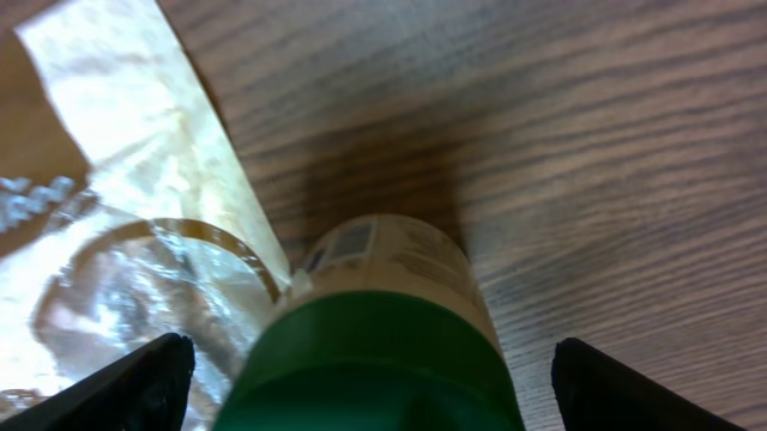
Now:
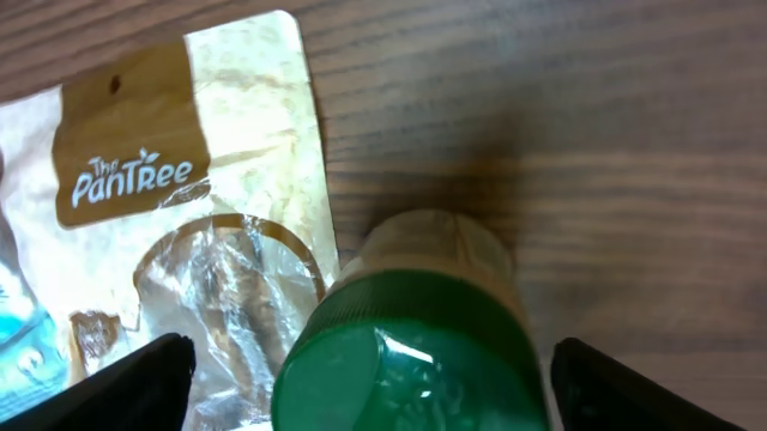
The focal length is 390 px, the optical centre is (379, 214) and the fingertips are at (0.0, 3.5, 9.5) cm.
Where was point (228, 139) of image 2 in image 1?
[105, 137]
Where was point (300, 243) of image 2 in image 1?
[229, 236]
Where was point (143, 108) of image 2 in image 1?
out of view
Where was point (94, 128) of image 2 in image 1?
out of view
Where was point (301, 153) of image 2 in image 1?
[196, 131]
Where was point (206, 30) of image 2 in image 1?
[40, 18]
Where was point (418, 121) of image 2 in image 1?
[331, 69]
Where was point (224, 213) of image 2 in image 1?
[126, 224]
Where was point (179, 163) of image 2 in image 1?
[51, 181]
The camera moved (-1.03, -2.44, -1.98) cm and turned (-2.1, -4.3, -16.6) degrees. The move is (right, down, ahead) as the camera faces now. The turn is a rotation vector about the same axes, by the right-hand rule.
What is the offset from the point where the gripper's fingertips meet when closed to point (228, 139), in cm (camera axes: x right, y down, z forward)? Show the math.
In image 1: (105, 137)
Lens distortion: small
With the camera's turn undone = (105, 137) rotated by (2.1, 4.3, 16.6) degrees = (177, 57)
Disparity in y = 57 - 139 = -82 px
Pixels from centre = 57 - 214 = -157 px
Depth = (focal length * move down - pixels from centre * move ahead) / disparity = (390 * (-2.44) - (-157) * (-1.98)) / (-82) = (-951.6 - 310.86) / (-82) = -1262.46 / (-82) = 15.4 cm
Right of the camera = (x - centre x) * depth / focal length = (228 - 379) * 15.4 / 390 = -6.0 cm
Down from the camera = (y - centre y) * depth / focal length = (139 - 214) * 15.4 / 390 = -3.0 cm
From the fingertips = (right, down, depth) - fingertips = (-6.0, -3.0, 15.4) - (0.0, 3.5, 9.5) = (-6.0, -6.5, 5.9) cm
Would closing now pinch that exact spot? no
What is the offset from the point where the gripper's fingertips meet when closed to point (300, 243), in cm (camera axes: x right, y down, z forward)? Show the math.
In image 1: (229, 236)
Lens distortion: small
With the camera's turn undone = (229, 236) rotated by (2.1, 4.3, 16.6) degrees = (263, 183)
Disparity in y = 183 - 243 = -60 px
Pixels from centre = 183 - 214 = -31 px
Depth = (focal length * move down - pixels from centre * move ahead) / disparity = (390 * (-2.44) - (-31) * (-1.98)) / (-60) = (-951.6 - 61.38) / (-60) = -1012.98 / (-60) = 16.9 cm
Right of the camera = (x - centre x) * depth / focal length = (300 - 379) * 16.9 / 390 = -3.4 cm
Down from the camera = (y - centre y) * depth / focal length = (243 - 214) * 16.9 / 390 = 1.3 cm
From the fingertips = (right, down, depth) - fingertips = (-3.4, 1.3, 16.9) - (0.0, 3.5, 9.5) = (-3.4, -2.2, 7.4) cm
Would closing now pinch that exact spot? no
